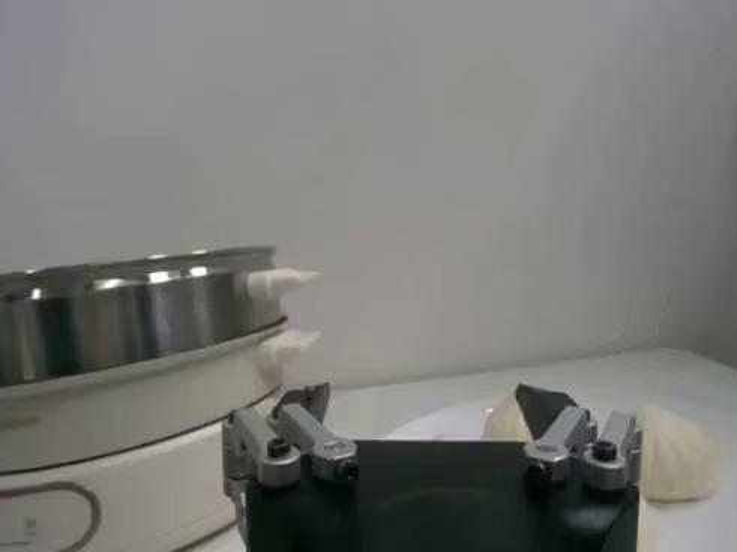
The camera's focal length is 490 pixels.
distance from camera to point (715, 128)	26.7in
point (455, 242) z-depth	28.0in
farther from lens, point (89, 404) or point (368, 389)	point (368, 389)
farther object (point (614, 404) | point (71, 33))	point (71, 33)
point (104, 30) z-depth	25.8in
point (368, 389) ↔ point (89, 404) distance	17.9in
